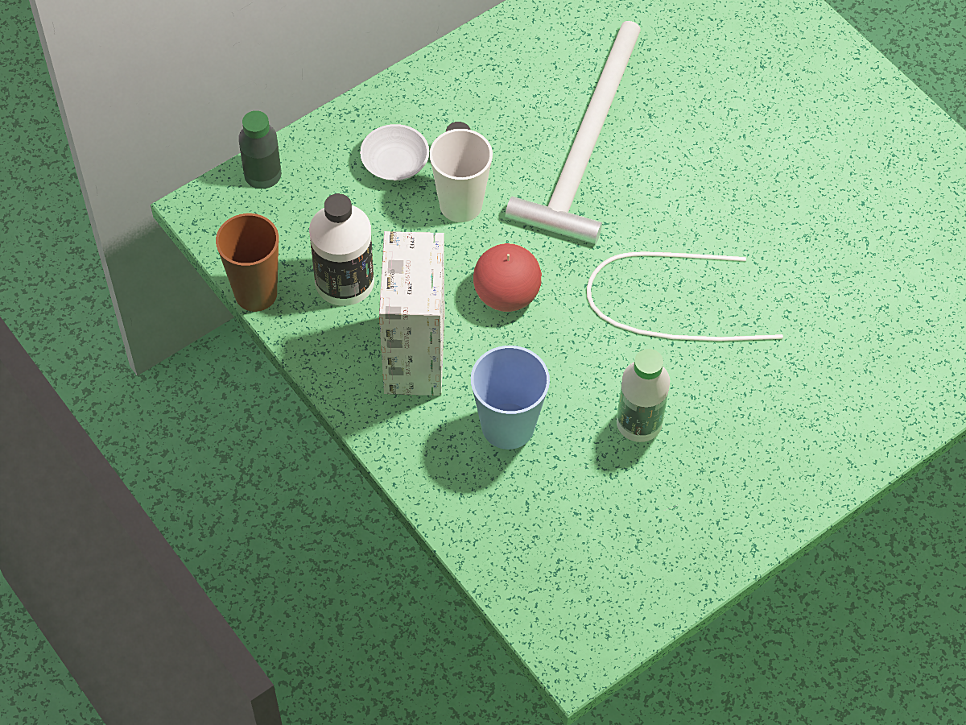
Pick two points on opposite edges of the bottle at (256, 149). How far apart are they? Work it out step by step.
Actual size ≈ 4.2 cm
Opposite edges: (241, 152), (277, 147)
Apparent size = √((277 - 241)² + (152 - 147)²) = 36 px
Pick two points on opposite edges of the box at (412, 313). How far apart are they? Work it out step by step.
Actual size ≈ 6.7 cm
Opposite edges: (379, 313), (443, 313)
Apparent size = 443 - 379 = 64 px
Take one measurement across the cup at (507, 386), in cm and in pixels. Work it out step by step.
Actual size ≈ 11.2 cm
Opposite edges: (489, 442), (520, 347)
Apparent size = √((520 - 489)² + (442 - 347)²) = 100 px
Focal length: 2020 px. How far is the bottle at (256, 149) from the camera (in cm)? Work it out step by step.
Distance = focal length × actual size / apparent size = 2020 × 4.2 / 36 = 235.7 cm
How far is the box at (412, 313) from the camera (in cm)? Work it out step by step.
Distance = focal length × actual size / apparent size = 2020 × 6.7 / 64 = 211.5 cm
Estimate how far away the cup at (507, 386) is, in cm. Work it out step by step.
Distance = focal length × actual size / apparent size = 2020 × 11.2 / 100 = 226.2 cm
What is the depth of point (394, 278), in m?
2.115
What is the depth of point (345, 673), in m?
2.741
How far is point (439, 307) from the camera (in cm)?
209.7
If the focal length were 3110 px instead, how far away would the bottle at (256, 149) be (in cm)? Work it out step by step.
Distance = focal length × actual size / apparent size = 3110 × 4.2 / 36 = 362.8 cm
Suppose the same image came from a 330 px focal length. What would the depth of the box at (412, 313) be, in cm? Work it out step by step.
Distance = focal length × actual size / apparent size = 330 × 6.7 / 64 = 34.5 cm
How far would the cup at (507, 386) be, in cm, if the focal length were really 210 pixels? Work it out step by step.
Distance = focal length × actual size / apparent size = 210 × 11.2 / 100 = 23.5 cm
